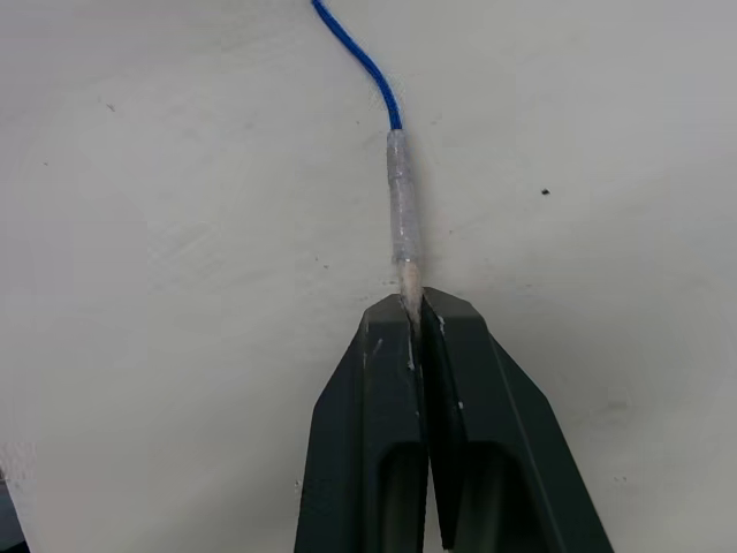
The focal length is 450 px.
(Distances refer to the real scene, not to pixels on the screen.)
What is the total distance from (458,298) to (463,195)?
28 millimetres

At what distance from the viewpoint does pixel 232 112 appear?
11.6cm

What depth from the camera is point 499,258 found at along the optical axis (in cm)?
10.4

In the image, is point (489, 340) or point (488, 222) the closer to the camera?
point (489, 340)

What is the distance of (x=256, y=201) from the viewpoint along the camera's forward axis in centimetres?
11.0

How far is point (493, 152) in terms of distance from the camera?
0.110 metres

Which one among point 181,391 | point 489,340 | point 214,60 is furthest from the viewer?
point 214,60

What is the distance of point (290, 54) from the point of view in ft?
0.393

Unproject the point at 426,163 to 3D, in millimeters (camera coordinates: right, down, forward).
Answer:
(14, -27, 109)

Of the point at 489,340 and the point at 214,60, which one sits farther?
the point at 214,60

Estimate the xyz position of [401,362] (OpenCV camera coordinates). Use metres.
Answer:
(0.005, 0.013, 0.069)

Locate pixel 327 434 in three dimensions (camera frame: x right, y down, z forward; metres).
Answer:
(-0.006, 0.023, 0.064)

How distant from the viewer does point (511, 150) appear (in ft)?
0.361

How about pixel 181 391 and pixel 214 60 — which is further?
pixel 214 60

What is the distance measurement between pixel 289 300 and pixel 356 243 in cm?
2.0

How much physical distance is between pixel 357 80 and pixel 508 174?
0.046m

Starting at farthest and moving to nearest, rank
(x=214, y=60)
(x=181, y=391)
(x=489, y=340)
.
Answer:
(x=214, y=60) > (x=181, y=391) > (x=489, y=340)

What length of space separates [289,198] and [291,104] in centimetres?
2.6

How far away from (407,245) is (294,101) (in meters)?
0.049

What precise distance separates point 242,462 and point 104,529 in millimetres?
31

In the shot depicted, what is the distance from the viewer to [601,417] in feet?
0.315

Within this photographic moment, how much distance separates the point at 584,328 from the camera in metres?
0.101

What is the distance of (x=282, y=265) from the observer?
4.17 inches
